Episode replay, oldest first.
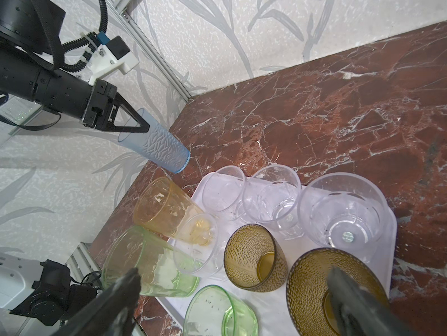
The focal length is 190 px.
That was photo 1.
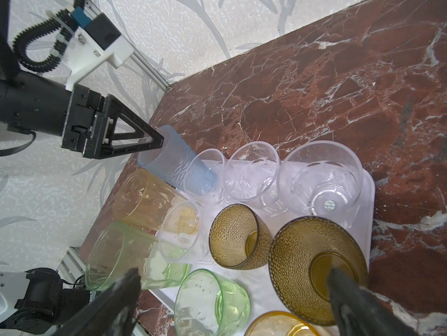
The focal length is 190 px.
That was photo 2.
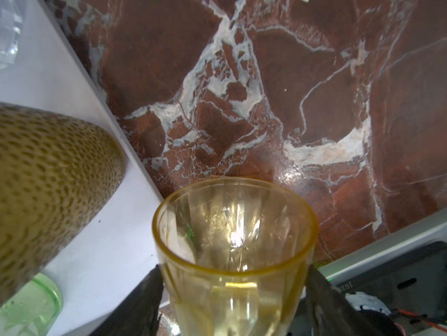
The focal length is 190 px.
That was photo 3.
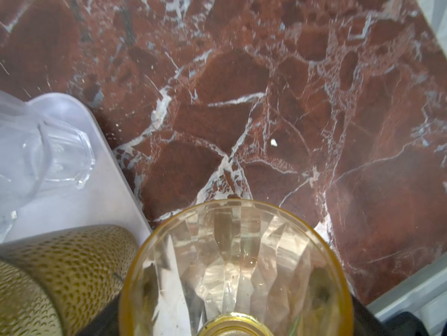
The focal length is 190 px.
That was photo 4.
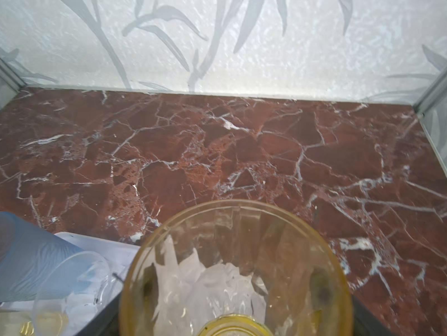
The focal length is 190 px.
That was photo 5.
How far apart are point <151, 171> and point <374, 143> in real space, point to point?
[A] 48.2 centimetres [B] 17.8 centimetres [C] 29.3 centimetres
A
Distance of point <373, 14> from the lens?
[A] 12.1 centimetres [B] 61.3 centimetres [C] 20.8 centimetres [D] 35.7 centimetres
D
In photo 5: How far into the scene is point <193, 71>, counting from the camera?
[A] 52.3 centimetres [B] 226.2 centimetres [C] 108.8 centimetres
A
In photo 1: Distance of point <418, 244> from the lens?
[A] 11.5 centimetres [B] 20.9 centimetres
B
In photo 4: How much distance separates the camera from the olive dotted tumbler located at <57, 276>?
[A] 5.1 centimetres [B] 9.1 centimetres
B
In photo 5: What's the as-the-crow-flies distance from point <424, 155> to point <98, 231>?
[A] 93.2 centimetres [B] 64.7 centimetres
B
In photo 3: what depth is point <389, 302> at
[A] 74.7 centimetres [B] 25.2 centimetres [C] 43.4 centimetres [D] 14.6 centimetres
D
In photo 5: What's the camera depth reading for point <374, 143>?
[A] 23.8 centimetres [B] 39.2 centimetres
B
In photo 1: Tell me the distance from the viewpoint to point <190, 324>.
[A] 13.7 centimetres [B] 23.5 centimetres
B
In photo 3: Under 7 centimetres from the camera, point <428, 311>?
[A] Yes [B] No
B
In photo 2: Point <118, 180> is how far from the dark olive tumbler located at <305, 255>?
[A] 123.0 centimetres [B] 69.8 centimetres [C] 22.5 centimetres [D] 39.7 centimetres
B
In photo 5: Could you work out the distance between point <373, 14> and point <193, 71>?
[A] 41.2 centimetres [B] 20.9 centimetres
A
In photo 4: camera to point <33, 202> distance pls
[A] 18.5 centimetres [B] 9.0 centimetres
A
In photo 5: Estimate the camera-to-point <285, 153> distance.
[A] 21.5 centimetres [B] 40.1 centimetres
B
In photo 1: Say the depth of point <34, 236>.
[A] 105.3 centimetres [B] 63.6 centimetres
B
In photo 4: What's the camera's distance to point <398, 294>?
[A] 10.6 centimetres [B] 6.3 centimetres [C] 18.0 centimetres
C
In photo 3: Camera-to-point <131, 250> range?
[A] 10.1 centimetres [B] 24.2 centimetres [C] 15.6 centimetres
C
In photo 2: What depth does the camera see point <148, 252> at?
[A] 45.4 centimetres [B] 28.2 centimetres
B
